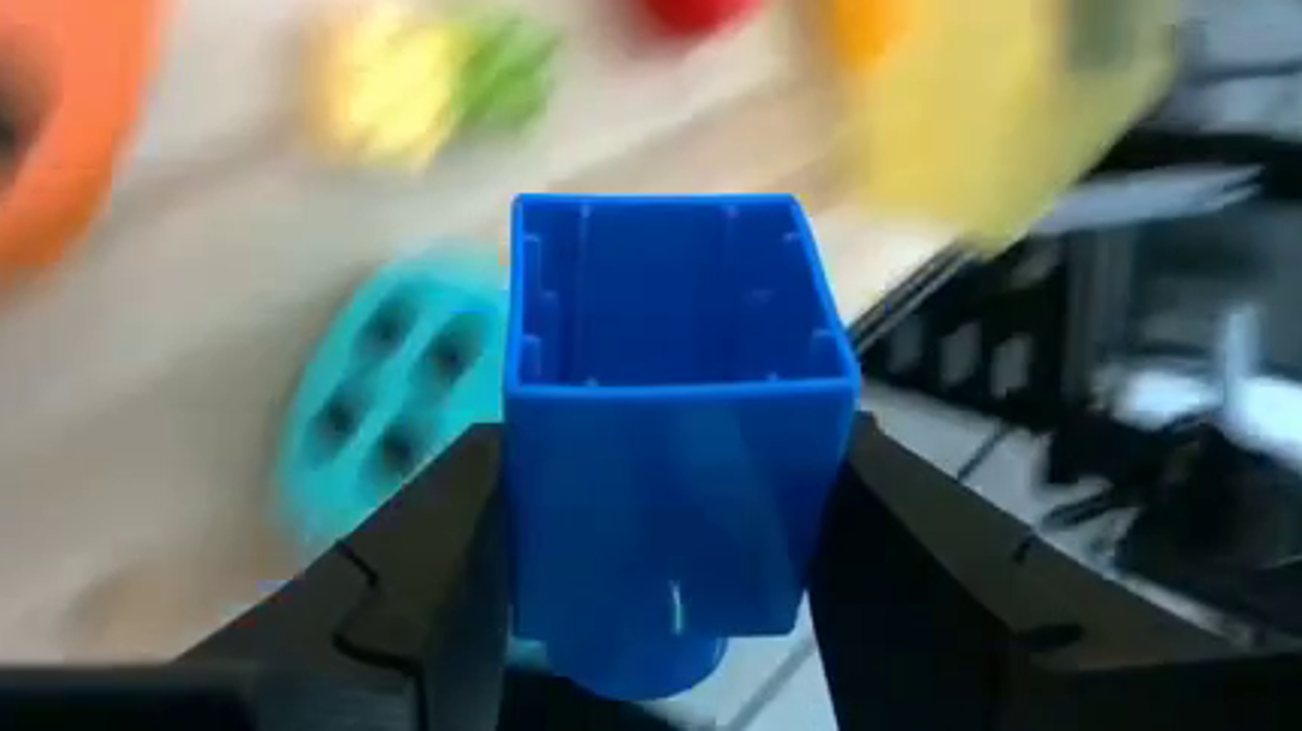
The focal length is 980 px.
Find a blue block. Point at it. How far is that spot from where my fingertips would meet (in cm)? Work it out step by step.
Where the fingertips would meet: pixel (646, 458), depth ≈ 11.0 cm
Blue block: pixel (684, 487), depth ≈ 8.9 cm
Forward = object depth - fingertip depth = 8.9 - 11.0 = -2.1 cm
Right of the fingertips ≈ 0.2 cm
Down from the fingertips ≈ -0.1 cm
Straight-line distance = √(forward² + right² + down²) = √((-2.1)² + 0.2² + (-0.1)²) = 2.1 cm
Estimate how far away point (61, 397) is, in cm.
22.1
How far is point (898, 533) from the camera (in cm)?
7.7
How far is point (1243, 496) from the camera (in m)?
0.665
